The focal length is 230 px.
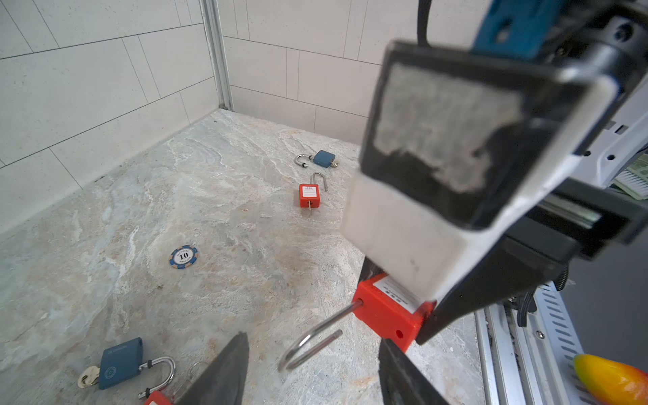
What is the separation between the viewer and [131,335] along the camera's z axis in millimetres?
278

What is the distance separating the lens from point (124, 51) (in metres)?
0.47

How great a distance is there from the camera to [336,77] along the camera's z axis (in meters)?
0.62

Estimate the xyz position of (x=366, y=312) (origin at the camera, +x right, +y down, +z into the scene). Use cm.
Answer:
(3.2, 5.5, 13.6)

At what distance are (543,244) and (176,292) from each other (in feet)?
1.23

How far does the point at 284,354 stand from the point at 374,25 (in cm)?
64.6

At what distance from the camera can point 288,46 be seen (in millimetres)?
612

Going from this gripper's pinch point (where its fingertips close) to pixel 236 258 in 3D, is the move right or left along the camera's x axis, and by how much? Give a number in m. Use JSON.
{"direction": "left", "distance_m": 0.121}

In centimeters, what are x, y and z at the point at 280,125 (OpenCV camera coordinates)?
(-9.6, -24.8, 67.1)

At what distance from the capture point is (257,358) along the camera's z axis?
0.27m

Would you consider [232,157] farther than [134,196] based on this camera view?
Yes

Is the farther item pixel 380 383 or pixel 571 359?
pixel 571 359

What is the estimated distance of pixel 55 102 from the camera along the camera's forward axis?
39.6 centimetres

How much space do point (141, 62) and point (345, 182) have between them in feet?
1.71

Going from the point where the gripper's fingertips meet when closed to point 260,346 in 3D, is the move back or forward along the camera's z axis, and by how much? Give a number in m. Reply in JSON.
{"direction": "forward", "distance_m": 0.186}

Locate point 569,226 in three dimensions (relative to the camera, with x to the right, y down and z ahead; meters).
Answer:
(0.100, 0.004, 0.088)

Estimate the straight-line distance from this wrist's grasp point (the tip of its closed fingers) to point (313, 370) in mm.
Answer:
211

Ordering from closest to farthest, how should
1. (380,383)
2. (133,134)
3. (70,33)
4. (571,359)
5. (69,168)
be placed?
(380,383), (571,359), (70,33), (69,168), (133,134)

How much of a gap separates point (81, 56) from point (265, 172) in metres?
0.38

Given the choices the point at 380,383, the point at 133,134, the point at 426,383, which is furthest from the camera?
the point at 133,134

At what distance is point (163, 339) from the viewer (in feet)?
0.91

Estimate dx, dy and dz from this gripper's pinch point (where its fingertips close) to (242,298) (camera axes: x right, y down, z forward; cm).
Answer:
(-9.9, 5.9, 22.5)

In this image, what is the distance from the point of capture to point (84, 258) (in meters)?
0.34

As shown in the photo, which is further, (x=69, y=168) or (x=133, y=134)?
(x=133, y=134)

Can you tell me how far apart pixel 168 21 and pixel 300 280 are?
0.64 m

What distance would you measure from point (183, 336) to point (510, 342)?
42.8 cm

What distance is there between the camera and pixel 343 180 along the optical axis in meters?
0.52
